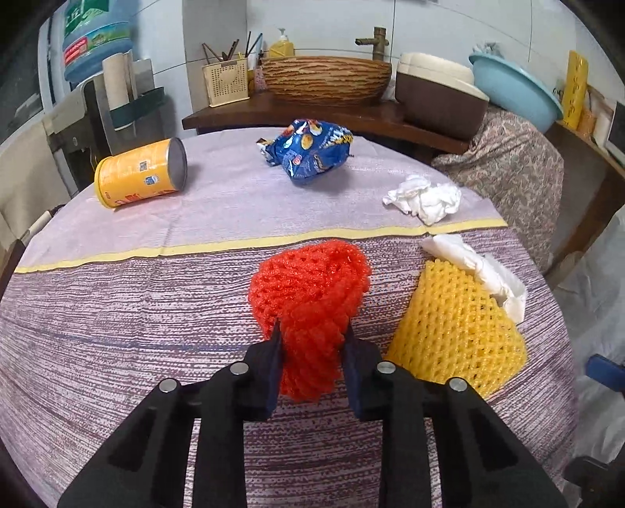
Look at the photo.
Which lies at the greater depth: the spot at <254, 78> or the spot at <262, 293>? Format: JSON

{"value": "spot at <254, 78>"}

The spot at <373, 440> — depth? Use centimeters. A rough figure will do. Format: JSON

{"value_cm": 10}

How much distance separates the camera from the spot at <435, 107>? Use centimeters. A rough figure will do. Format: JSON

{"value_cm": 39}

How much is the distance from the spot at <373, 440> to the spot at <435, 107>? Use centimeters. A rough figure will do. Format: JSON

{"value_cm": 57}

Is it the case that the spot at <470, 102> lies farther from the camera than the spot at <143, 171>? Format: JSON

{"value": true}

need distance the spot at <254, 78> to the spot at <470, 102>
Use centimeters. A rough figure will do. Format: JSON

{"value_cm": 71}

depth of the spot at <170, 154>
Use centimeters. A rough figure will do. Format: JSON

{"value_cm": 21}

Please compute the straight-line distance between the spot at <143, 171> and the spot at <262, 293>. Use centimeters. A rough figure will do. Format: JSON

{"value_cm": 21}

